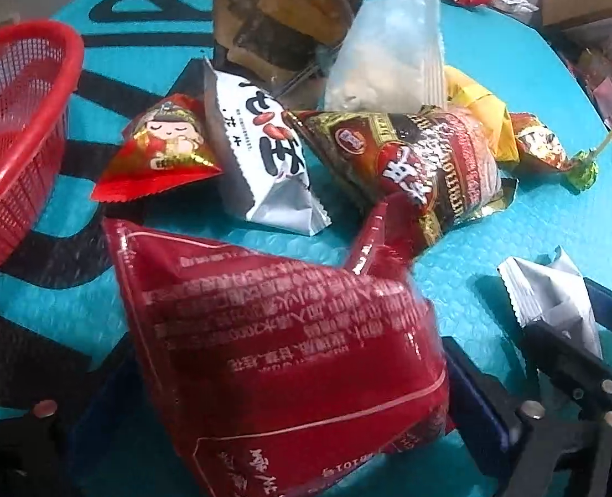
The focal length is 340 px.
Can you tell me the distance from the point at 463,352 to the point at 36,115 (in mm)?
159

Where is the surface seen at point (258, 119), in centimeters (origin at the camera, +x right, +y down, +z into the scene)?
(-1.7, -4.7, 11.7)

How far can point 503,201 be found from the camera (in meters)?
0.15

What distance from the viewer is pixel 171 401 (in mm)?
64

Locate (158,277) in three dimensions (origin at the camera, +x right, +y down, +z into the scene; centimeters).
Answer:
(-3.1, 0.6, 6.7)

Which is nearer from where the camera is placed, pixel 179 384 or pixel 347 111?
pixel 179 384

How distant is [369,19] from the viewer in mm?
131

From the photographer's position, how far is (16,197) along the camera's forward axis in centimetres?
8.7

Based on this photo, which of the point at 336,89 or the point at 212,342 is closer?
the point at 212,342

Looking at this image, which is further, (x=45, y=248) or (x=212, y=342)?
(x=45, y=248)

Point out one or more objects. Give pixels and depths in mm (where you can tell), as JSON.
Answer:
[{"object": "turquoise mat", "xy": [481, 264], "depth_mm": 145}, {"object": "big dark red snack packet", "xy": [277, 357], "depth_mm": 66}, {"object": "small red cartoon packet", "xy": [163, 147], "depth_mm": 106}, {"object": "clear bag", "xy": [392, 59]}, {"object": "white packet", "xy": [265, 147], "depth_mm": 111}, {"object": "dark cereal bag", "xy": [420, 164], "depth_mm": 107}]

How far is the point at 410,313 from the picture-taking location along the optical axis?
0.235 feet

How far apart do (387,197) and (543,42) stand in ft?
1.51

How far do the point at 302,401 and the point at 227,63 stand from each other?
0.13 meters

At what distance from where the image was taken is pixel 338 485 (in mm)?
97

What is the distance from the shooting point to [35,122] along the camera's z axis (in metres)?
0.08

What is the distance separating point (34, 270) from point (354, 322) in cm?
13.5

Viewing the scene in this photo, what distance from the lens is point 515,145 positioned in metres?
0.17
